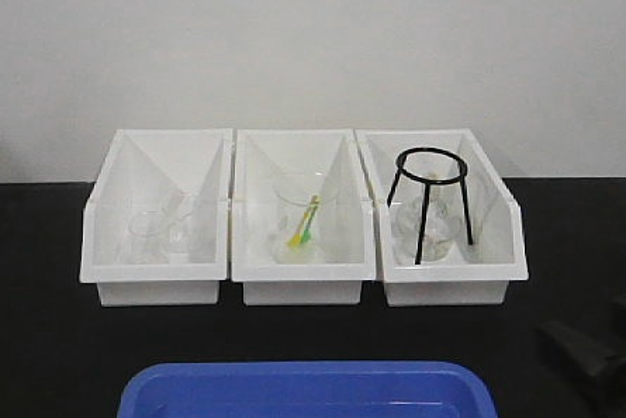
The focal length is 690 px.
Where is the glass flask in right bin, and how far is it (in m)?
(442, 238), 0.853 m
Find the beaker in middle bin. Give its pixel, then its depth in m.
(298, 206), 0.937 m
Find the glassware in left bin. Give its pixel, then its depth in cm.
(154, 235), 85.7 cm
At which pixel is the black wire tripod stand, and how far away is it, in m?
(417, 149), 0.914 m
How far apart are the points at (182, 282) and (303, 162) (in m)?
0.258
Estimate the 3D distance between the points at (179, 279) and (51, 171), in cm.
36.4
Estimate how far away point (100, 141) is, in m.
0.984
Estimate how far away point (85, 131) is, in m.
0.981
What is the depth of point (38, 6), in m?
0.906
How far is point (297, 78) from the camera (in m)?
0.955
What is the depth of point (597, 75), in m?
0.966
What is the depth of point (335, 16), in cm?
91.9
